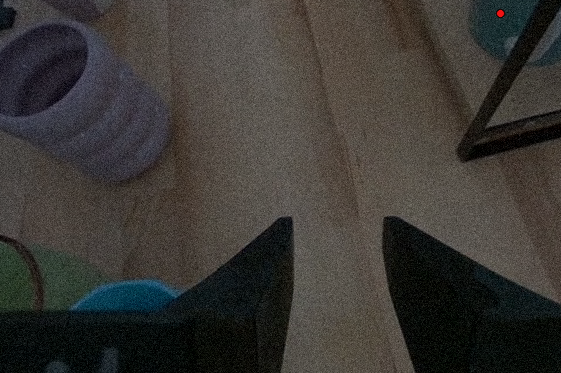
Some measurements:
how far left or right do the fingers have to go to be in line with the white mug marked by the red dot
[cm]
11.0 centimeters right
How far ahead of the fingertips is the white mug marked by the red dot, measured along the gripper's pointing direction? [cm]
~16.1 centimeters
